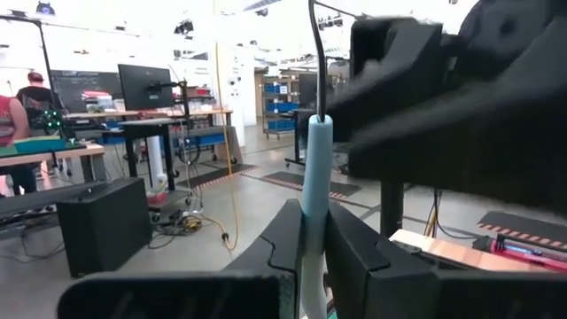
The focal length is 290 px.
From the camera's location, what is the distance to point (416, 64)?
116 mm

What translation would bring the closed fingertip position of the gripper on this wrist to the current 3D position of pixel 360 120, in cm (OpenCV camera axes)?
(1.8, -3.5, 0.1)

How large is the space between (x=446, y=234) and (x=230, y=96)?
4.38 meters

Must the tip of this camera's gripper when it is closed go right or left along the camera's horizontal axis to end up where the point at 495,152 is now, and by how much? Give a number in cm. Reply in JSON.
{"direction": "right", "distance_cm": 4.9}

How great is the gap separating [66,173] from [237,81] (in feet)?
11.44

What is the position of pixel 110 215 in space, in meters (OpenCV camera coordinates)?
(-1.221, 0.372, 1.978)

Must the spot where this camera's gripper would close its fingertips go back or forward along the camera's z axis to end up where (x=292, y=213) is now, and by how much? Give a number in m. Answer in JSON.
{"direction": "back", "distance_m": 0.018}

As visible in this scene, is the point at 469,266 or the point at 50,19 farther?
the point at 50,19

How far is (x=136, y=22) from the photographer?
466.6 centimetres

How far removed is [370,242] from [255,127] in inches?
242.84

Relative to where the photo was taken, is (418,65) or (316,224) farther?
(418,65)

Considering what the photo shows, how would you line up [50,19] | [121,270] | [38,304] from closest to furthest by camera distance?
1. [38,304]
2. [121,270]
3. [50,19]

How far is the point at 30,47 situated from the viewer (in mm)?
3456

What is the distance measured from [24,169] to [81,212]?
49.37 inches

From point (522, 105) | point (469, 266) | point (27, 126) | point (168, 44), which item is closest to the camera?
point (522, 105)

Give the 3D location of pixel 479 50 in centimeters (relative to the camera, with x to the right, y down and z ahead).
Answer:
(8.3, -4.8, 12.2)

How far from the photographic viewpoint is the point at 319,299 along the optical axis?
4.06 inches

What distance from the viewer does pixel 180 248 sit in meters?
2.34

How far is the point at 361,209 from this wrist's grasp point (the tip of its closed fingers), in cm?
308.5

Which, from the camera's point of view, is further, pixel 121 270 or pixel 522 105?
pixel 121 270

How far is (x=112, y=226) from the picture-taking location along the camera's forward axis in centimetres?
200.0

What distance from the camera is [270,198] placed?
11.205 feet

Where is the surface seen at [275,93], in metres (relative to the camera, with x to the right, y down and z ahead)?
(-0.228, -1.425, 5.965)

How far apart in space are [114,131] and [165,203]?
2.845ft

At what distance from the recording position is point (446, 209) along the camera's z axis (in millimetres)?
2984

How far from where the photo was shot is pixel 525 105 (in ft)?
0.25

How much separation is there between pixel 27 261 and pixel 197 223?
4.134ft
